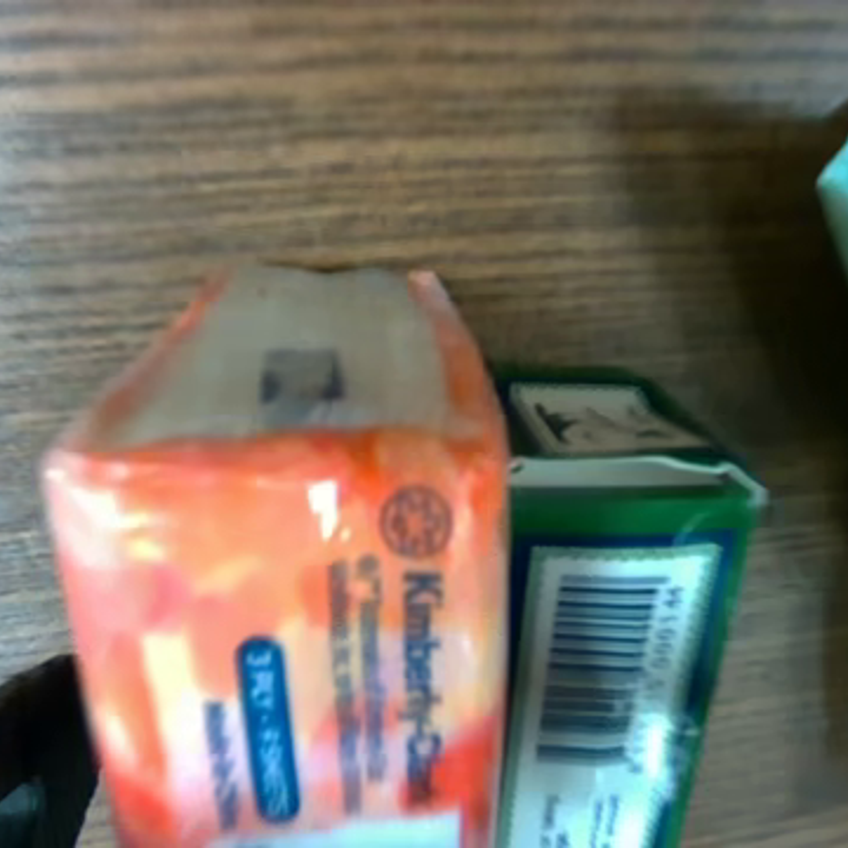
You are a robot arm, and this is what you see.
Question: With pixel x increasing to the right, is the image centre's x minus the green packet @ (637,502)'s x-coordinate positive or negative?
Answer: negative

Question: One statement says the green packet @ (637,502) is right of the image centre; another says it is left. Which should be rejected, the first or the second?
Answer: the second

